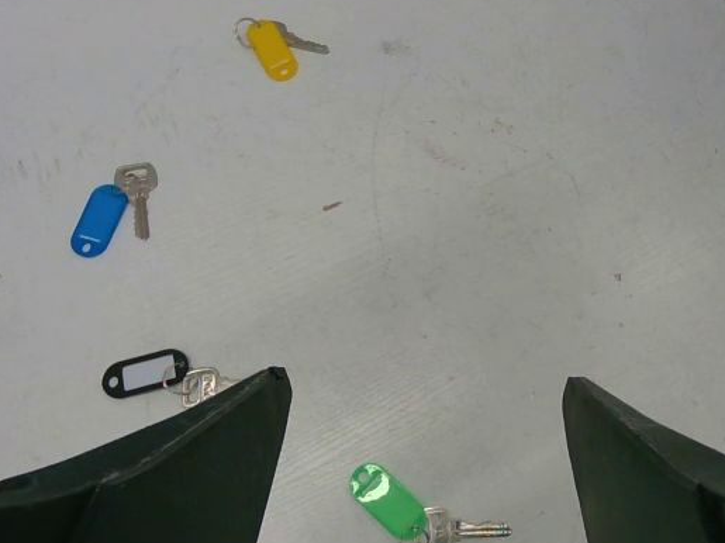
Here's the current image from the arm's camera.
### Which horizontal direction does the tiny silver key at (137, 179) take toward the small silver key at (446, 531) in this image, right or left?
right

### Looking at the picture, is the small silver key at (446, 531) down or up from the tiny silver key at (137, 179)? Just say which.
down

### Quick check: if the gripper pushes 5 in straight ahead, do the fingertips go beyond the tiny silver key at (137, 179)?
no

